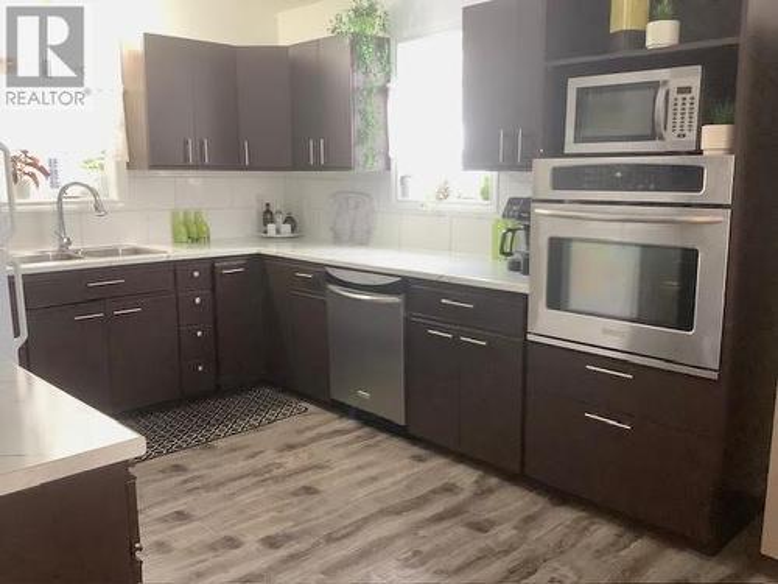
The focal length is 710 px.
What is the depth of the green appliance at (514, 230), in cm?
342.2
